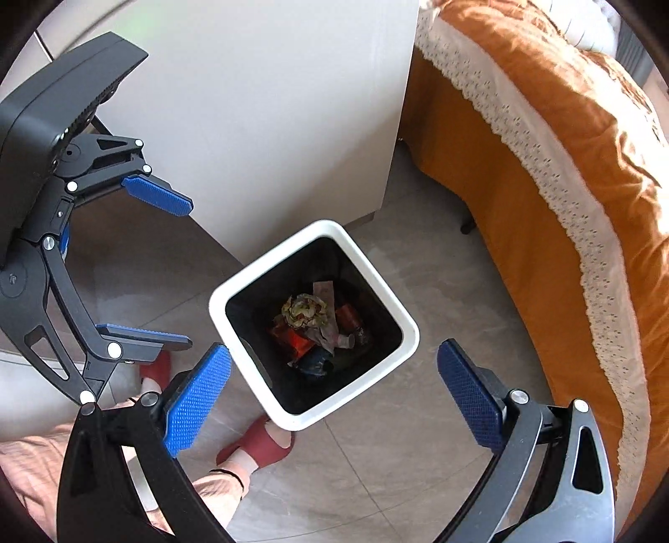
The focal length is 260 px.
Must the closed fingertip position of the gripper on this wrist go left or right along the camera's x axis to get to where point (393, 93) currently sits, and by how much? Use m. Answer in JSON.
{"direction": "right", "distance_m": 0.077}

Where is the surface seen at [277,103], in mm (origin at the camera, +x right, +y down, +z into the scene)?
(-57, -177, 218)

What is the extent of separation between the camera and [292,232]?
49.3 cm

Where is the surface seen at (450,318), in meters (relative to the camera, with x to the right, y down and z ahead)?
(0.292, 0.108, 0.580)

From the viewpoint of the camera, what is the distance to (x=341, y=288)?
0.541 m

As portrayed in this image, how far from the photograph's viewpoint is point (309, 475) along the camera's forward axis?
0.478 meters

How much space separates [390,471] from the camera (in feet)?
1.556

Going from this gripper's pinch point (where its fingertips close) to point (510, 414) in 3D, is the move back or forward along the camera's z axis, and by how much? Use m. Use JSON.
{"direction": "back", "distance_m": 0.070}

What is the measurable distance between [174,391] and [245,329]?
30.4 cm

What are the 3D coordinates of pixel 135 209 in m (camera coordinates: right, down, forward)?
(-0.727, -0.241, 0.717)

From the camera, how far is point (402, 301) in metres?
0.598

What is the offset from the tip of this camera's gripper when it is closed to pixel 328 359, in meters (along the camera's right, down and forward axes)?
(-0.011, 0.136, 0.372)

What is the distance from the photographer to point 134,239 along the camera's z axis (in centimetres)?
67.9

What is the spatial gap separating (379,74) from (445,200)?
1.727ft

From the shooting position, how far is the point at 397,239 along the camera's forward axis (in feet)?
2.113

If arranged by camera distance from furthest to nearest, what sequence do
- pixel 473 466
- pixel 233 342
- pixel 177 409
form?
pixel 473 466 → pixel 233 342 → pixel 177 409

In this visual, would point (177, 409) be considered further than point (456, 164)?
No

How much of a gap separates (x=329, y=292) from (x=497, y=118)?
17.83 inches

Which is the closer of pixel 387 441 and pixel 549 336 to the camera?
pixel 549 336

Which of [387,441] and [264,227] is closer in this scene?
[264,227]

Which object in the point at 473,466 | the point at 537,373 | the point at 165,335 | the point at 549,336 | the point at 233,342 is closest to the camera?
the point at 165,335

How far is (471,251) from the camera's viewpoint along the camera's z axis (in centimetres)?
62.8

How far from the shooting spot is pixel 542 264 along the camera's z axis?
0.339m

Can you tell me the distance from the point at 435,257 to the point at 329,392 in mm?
456

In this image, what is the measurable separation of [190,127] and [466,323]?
66.5 cm

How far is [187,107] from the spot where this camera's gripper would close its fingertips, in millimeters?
234

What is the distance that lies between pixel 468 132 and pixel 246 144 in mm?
365
